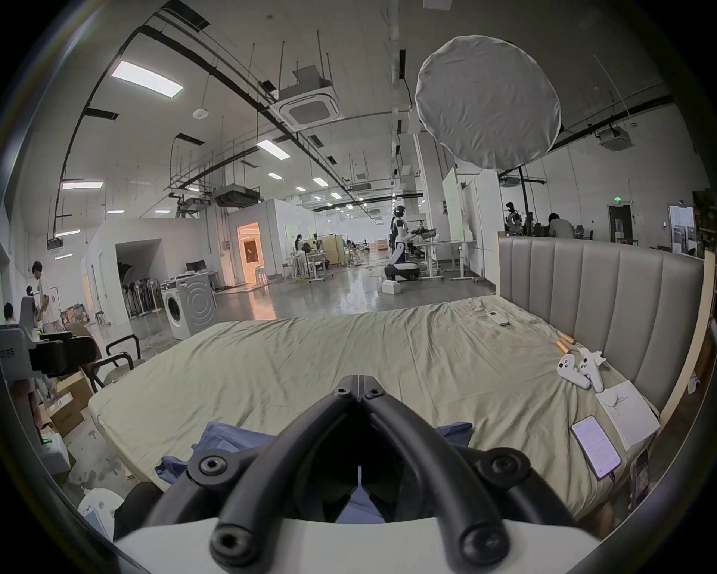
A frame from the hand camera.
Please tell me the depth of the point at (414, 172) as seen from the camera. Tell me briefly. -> About 6.75 meters from the camera.
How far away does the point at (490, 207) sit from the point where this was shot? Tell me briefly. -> About 2.53 meters.
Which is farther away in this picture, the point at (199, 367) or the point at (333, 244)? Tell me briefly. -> Probably the point at (333, 244).
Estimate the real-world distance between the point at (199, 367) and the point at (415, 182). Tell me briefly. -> Roughly 8.01 meters in a straight line.
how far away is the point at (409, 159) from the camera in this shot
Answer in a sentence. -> It's 6.53 meters away.
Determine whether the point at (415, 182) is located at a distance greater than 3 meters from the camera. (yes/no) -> Yes.
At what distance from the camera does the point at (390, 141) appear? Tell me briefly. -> Depth: 6.76 meters.
